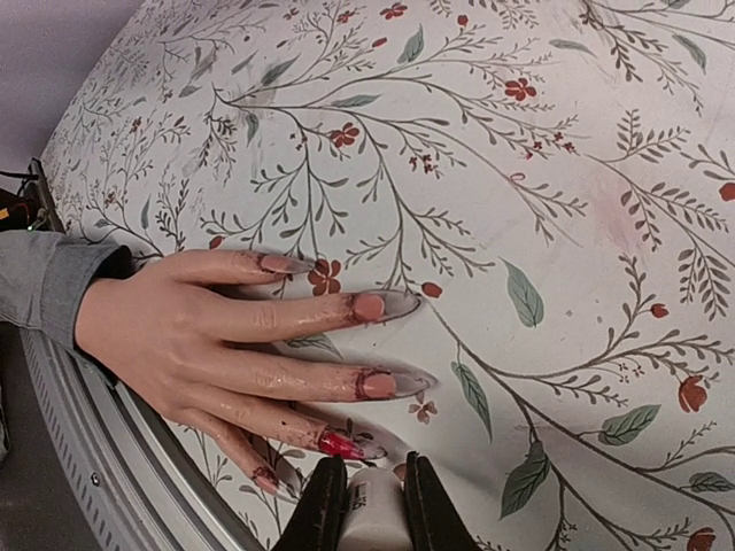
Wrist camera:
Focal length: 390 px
- Roughly how far is point <33, 286> from point <569, 241> in the actual scene?
- about 33.1 cm
- How far does point <644, 255> sit from point <527, 79>?
- about 9.4 cm
- Say how much deeper point <527, 79> sits than point <465, 416>.
- about 2.4 cm
- Point <91, 274> to point <613, 255>, how far?
- about 26.9 cm
- For this image, is point <644, 255> less than 5 cm away from the camera?
- no
- Which is farther from the spot the photo was taken from, point <569, 241> or point <91, 274>?
- point <91, 274>
- Between point <33, 286> and point <613, 255>, which is nearer the lens?
- point <613, 255>
